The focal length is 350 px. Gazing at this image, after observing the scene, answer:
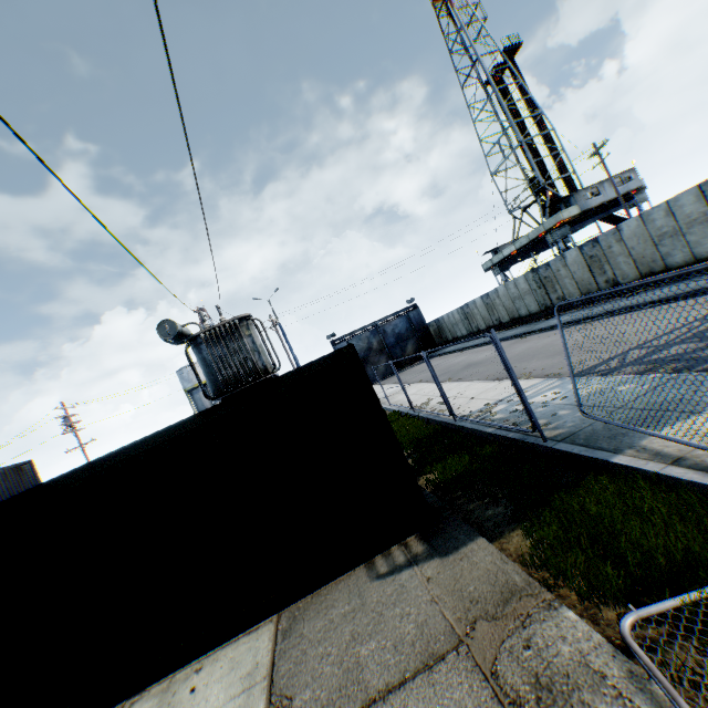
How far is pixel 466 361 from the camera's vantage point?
22.9 meters

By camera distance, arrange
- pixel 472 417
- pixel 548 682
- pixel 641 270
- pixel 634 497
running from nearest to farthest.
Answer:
pixel 548 682, pixel 634 497, pixel 472 417, pixel 641 270

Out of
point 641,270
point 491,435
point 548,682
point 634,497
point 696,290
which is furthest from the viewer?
point 641,270

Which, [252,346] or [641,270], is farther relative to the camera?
[641,270]

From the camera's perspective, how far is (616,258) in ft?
58.9

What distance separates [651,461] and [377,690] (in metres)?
4.12

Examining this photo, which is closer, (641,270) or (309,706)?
(309,706)

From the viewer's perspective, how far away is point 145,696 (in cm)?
448

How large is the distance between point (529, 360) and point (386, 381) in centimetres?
2102

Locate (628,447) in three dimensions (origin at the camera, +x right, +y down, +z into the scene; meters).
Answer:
(3.88, 1.32, 4.99)

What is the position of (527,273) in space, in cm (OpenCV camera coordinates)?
(1185, -549, 2423)

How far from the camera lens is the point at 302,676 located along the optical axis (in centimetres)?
366

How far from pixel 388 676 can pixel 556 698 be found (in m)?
1.43

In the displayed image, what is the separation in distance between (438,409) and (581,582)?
8.94 meters

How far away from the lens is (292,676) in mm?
3717

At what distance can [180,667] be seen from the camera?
472 cm

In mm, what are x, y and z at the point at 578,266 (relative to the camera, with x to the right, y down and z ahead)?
(12814, -5031, 20250)

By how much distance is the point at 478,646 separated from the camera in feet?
10.2

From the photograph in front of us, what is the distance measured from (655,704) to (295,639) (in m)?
3.51

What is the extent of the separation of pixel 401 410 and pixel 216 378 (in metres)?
7.76

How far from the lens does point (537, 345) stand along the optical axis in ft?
55.6

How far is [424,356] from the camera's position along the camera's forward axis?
1010cm

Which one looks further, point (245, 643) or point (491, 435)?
point (491, 435)
